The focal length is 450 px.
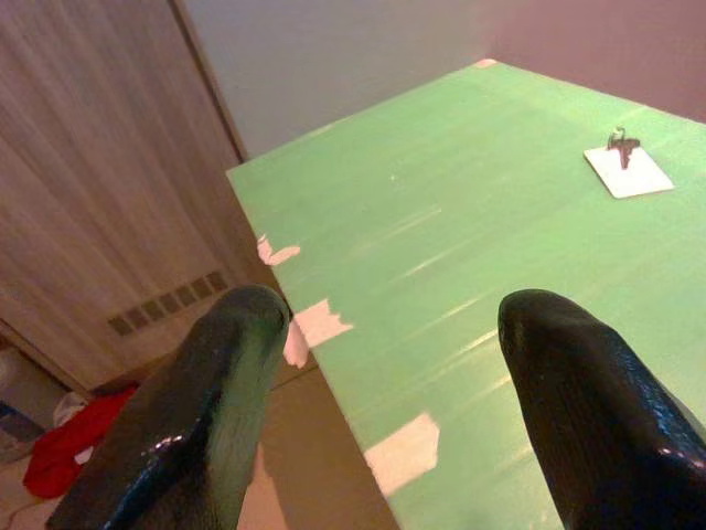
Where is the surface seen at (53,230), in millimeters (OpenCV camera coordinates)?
(-520, -64, 761)

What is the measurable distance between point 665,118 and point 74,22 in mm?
772

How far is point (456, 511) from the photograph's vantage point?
26.3cm

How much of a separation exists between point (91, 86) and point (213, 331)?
2.491 feet

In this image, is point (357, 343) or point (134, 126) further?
point (134, 126)

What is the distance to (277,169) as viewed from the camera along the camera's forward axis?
62.5cm

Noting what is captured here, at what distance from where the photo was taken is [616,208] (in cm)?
41.0

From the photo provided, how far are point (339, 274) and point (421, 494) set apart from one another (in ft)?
0.71

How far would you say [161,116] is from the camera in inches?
28.62

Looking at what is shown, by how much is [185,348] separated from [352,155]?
552mm

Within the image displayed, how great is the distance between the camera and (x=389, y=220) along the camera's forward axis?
0.48 meters

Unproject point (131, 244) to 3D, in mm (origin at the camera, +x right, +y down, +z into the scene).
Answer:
(-414, -42, 821)

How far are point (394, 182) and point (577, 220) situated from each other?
0.673ft

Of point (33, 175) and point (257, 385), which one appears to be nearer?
point (257, 385)

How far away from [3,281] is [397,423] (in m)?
0.80

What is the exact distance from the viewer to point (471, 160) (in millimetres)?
522

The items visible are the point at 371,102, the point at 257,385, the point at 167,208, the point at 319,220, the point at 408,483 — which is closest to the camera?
the point at 257,385

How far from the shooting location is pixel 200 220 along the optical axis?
0.84m

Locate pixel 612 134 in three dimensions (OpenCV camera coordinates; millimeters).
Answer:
(278, -145, 483)

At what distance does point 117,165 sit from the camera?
743 millimetres

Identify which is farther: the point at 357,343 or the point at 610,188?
the point at 610,188

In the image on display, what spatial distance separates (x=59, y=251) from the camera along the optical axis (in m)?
0.78

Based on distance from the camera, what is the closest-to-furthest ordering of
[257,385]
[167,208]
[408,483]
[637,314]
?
[257,385]
[408,483]
[637,314]
[167,208]
